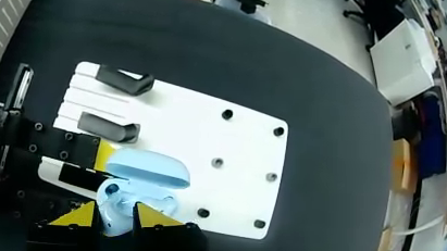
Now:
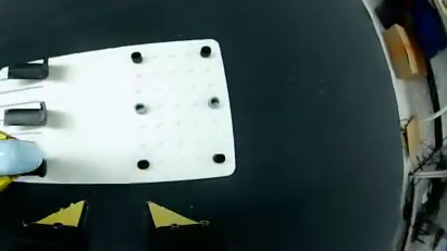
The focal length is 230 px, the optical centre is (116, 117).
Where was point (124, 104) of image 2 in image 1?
[205, 153]
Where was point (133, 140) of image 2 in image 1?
[202, 189]
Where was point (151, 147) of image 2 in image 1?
[214, 199]
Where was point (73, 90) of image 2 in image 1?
[160, 119]
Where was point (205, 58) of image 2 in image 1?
[276, 136]
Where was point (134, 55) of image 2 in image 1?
[226, 112]
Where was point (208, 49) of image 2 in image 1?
[281, 130]
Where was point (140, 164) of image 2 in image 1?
[201, 212]
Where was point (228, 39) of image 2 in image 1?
[296, 127]
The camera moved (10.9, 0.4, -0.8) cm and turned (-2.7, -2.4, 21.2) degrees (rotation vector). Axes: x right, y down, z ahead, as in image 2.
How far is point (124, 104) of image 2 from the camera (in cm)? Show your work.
Match in image 1: (205, 153)
Lens distortion: too large to triangulate
Estimated depth ≈ 25.5 cm
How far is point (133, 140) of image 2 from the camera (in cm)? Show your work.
Match in image 1: (202, 189)
Lens distortion: too large to triangulate
Estimated depth ≈ 24.6 cm
